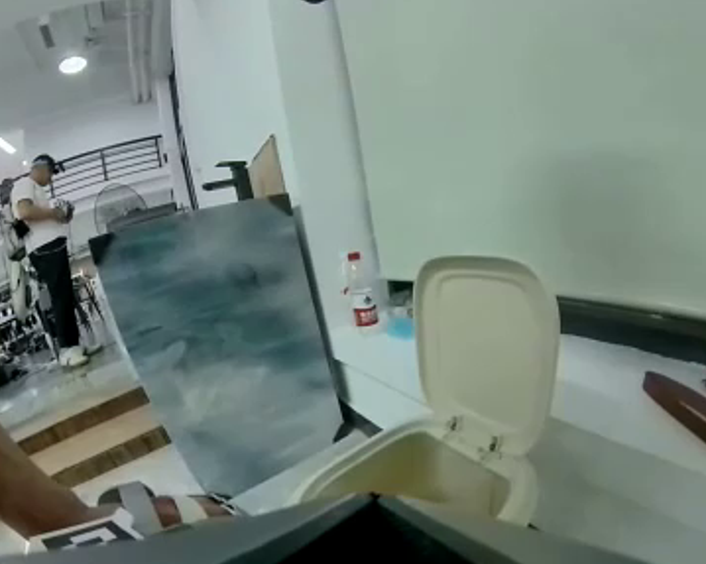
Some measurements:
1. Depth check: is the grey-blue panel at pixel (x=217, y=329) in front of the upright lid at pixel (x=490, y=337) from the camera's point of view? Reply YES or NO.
NO
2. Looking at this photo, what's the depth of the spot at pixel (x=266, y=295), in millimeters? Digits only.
793
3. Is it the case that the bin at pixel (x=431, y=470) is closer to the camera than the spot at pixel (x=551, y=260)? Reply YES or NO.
YES
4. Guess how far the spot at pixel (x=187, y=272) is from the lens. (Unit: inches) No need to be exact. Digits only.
27
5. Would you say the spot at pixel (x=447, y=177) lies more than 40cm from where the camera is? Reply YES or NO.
YES
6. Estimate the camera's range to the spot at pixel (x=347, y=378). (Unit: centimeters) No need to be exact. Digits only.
93
